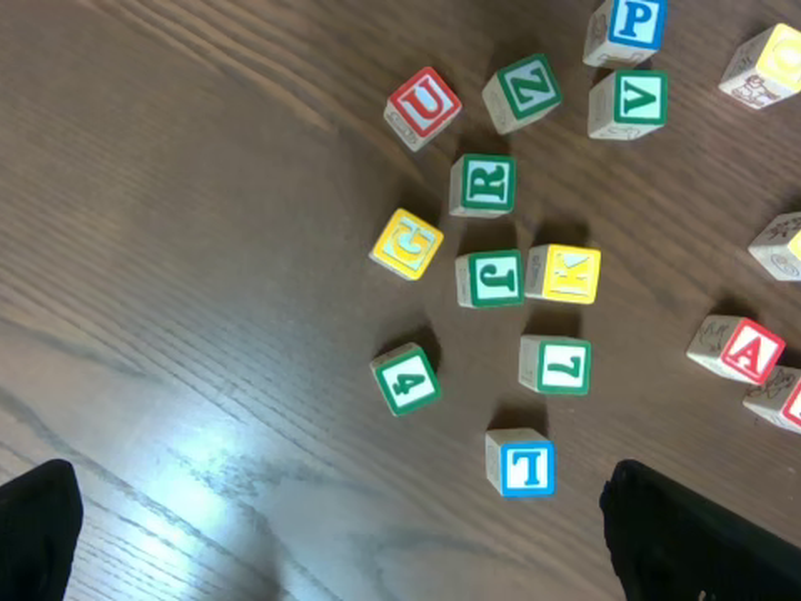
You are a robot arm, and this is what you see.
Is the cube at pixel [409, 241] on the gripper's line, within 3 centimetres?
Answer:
no
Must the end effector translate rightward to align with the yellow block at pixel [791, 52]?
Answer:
yes
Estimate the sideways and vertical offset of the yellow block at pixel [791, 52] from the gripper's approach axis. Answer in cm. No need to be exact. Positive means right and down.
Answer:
25, -7
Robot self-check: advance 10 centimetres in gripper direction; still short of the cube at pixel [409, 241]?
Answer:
yes
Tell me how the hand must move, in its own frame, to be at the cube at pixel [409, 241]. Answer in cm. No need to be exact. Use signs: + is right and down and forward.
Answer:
4, 3, 21
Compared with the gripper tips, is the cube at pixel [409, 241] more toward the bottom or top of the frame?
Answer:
top
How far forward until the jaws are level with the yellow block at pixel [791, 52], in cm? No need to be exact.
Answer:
26
